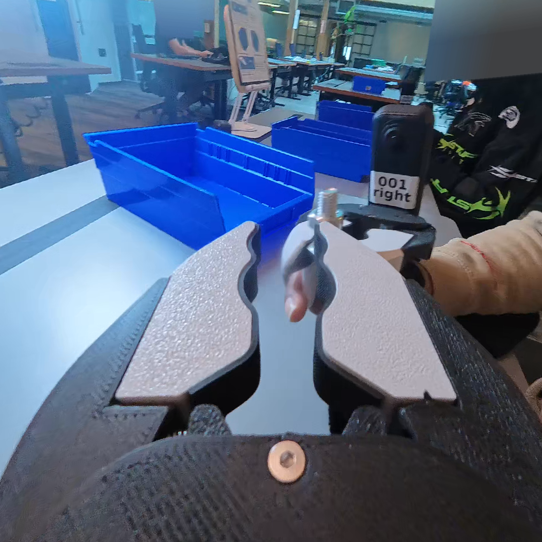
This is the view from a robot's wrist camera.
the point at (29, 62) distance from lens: 1.61 metres.
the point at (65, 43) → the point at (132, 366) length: 5.63 metres.
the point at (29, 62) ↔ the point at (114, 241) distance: 1.88 metres.
